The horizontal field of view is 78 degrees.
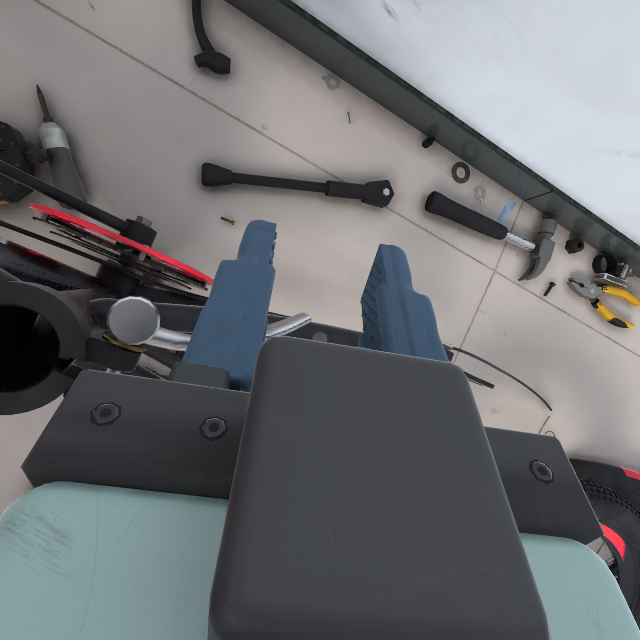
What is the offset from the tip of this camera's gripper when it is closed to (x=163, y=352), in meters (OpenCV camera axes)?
(-0.161, 0.056, 0.248)

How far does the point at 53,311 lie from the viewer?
4.98 inches

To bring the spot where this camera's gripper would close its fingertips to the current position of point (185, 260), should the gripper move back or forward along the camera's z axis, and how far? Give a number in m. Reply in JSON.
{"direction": "forward", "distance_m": 0.365}

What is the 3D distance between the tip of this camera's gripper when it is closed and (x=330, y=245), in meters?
0.43

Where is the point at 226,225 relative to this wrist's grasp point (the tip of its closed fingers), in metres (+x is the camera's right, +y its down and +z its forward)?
(-0.127, -0.105, 0.378)

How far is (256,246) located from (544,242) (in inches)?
26.00

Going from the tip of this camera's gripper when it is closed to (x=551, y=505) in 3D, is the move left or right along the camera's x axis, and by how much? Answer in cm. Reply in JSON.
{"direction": "right", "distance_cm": 4.0}

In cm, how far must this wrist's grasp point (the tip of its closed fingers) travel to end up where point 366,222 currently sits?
45.6

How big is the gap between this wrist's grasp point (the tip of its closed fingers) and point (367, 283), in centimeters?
2.0

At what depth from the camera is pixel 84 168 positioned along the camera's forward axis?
0.48m

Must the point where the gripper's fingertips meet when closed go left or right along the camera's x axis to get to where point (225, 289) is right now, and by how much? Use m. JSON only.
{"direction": "left", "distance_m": 0.027}

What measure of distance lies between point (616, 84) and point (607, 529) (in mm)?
568

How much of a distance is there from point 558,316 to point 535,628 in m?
0.77

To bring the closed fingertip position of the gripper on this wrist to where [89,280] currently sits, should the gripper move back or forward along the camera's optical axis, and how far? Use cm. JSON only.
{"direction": "forward", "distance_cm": 21.5}

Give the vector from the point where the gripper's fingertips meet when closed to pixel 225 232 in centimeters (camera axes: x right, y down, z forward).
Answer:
(-12.9, -9.6, 37.8)

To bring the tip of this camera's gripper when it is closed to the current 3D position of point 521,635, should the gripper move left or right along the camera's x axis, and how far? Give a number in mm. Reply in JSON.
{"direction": "right", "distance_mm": 17}

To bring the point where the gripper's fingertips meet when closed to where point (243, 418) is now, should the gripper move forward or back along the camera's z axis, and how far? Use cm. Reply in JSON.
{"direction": "back", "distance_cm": 8.7}

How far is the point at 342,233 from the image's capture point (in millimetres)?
580

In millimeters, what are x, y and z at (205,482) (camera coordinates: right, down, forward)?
(-18, 25, 61)

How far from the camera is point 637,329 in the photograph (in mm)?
750
